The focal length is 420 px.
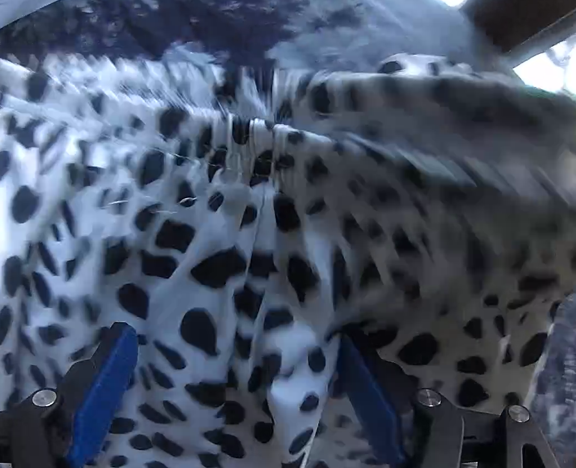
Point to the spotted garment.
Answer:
(222, 247)

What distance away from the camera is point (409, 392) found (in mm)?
77

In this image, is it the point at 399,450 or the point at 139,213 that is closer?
the point at 399,450

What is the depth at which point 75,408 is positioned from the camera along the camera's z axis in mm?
63

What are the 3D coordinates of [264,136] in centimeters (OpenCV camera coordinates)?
(-0.7, -2.9, 11.0)

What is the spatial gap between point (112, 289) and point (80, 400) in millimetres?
45

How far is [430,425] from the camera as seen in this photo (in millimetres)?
64

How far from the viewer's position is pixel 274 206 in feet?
0.375

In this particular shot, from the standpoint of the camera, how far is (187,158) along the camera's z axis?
0.109 meters

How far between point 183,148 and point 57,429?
0.084 m

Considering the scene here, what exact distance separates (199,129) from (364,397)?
8.6 centimetres

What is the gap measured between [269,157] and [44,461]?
96 mm

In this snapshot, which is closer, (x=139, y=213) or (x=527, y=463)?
(x=527, y=463)

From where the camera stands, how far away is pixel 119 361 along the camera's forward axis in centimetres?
8.6

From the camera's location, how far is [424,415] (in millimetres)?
68

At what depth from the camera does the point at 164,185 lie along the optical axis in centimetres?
10.7

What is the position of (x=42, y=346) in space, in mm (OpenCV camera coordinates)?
(-76, 36, 97)
